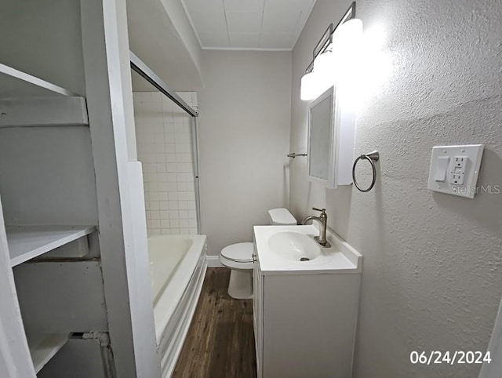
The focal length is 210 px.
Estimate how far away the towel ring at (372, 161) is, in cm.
83.5
